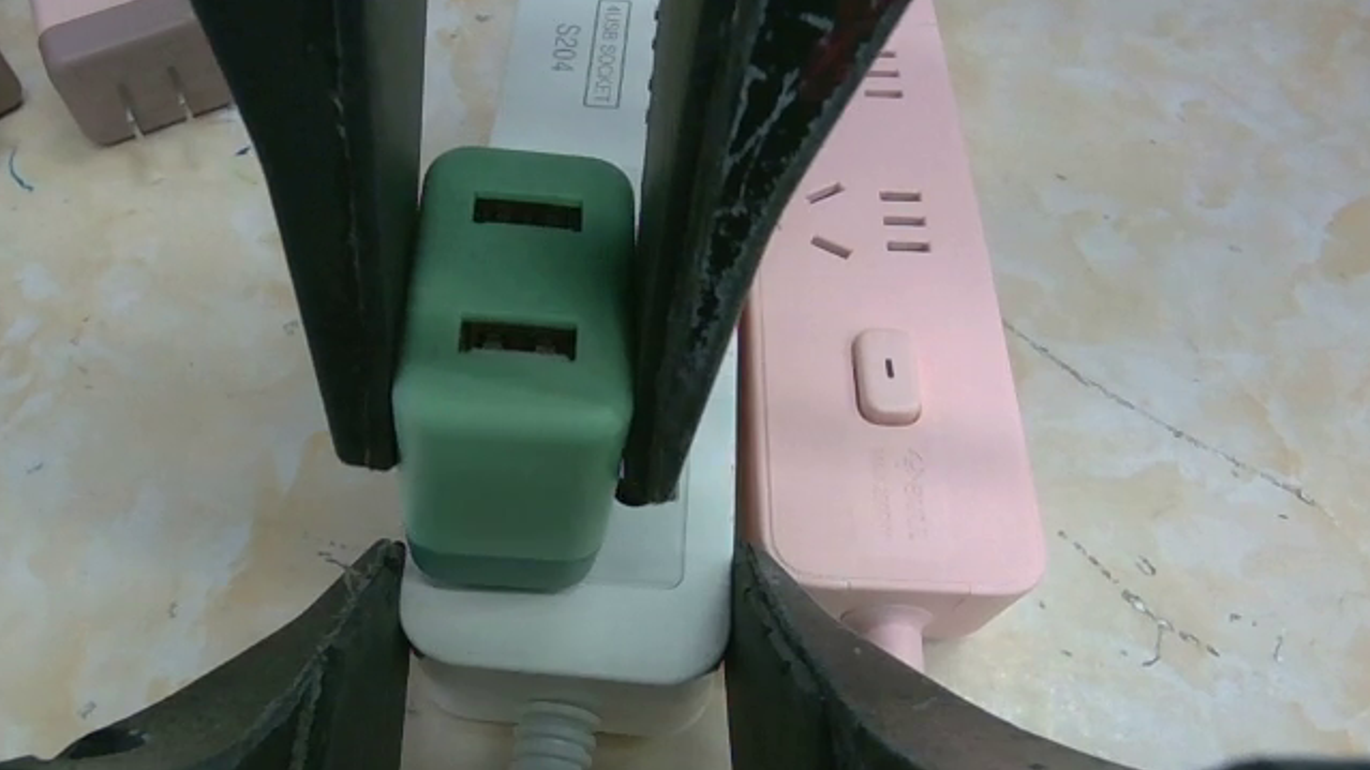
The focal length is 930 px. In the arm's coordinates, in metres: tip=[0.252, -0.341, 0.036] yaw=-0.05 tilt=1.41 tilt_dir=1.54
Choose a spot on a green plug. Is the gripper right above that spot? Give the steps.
Green plug: at (511, 382)
Going straight down, the gripper lands at: (568, 568)
Offset right in the picture ≈ 0.001 m
Offset up in the picture ≈ -0.007 m, ignoring height (the point only appears above the landing spot because of the viewpoint)
Picture right, in the arm's axes = (cos(yaw), sin(yaw)) = (cos(-0.05), sin(-0.05)) = (0.999, -0.050)
Picture up, in the arm's axes = (-sin(yaw), cos(yaw)) = (0.050, 0.999)
Move = offset right × picture right + offset up × picture up = 0.001 × (0.999, -0.050) + (-0.007) × (0.050, 0.999) = (0.001, -0.007) m
Goal = tip + move = (0.252, -0.341) + (0.001, -0.007) = (0.253, -0.348) m
Length of the move = √(0.001² + (-0.007)²) = 0.007 m
Lined up (within 0.02 m)? 0.007 < 0.02, so yes
